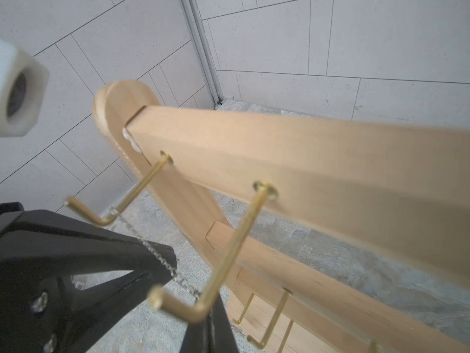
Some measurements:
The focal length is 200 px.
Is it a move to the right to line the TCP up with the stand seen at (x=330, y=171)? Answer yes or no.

yes

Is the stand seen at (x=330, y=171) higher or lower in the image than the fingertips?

higher

